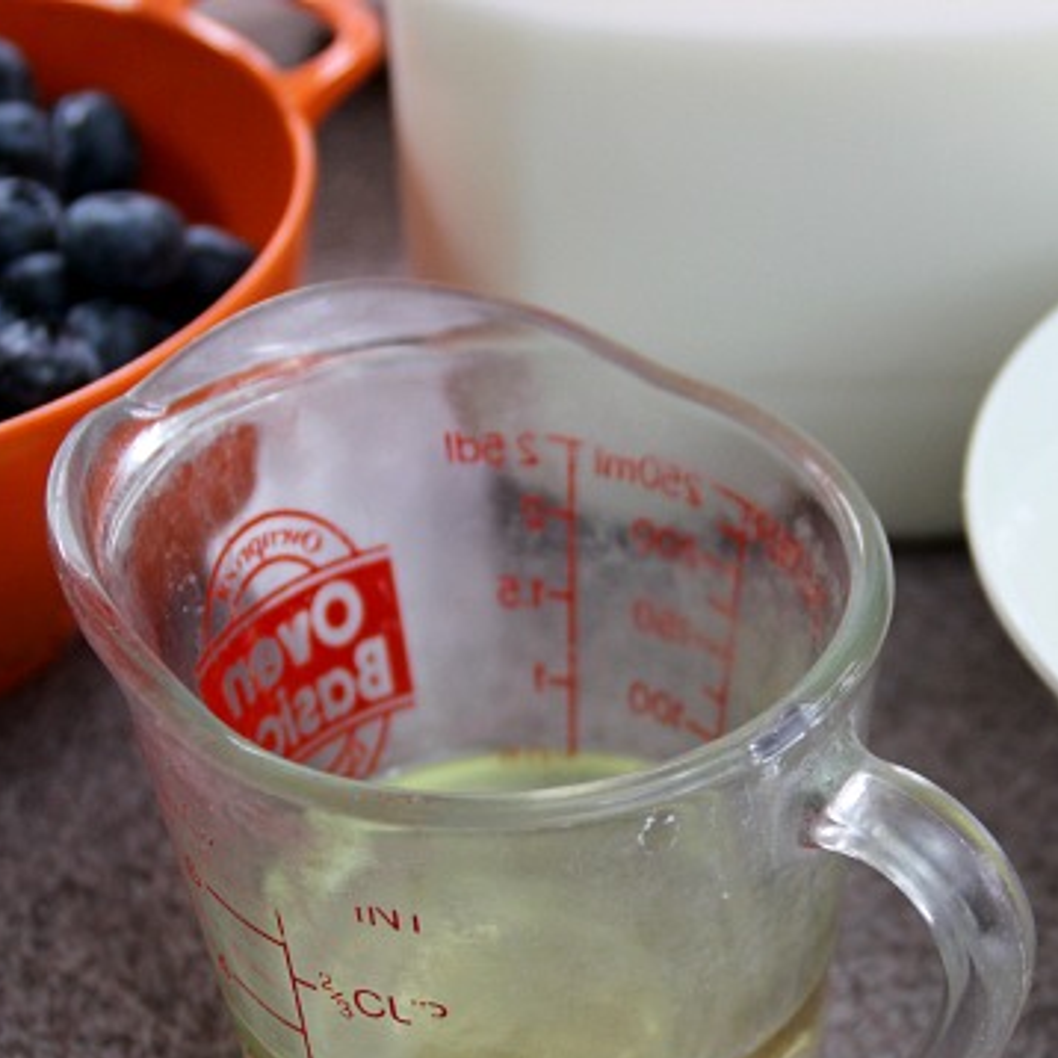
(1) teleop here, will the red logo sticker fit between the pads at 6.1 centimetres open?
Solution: Yes.
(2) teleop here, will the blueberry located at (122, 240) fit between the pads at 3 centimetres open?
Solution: Yes.
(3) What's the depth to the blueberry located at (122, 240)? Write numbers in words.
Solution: Fifty-one centimetres.
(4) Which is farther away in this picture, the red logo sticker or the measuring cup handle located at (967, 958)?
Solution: The red logo sticker.
